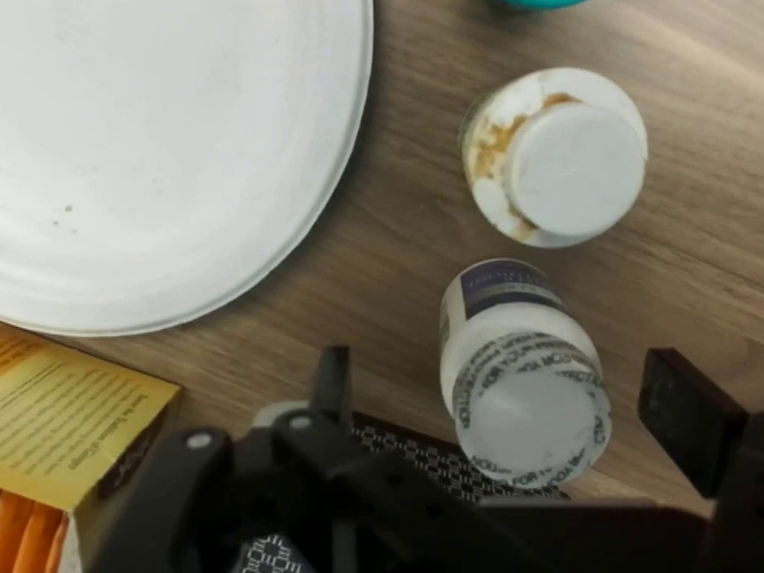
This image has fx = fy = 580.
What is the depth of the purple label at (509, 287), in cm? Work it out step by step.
Actual span ≈ 2.8 cm
Edge pixels: (463, 290), (550, 286)
Span in the image = √((550 − 463)² + (290 − 286)²) = 87 px
Distance = focal length × actual span / span in the image = 580 × 2.8 / 87 = 18.7 cm
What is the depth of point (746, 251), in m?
0.21
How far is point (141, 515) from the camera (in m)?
0.09
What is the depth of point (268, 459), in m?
0.11
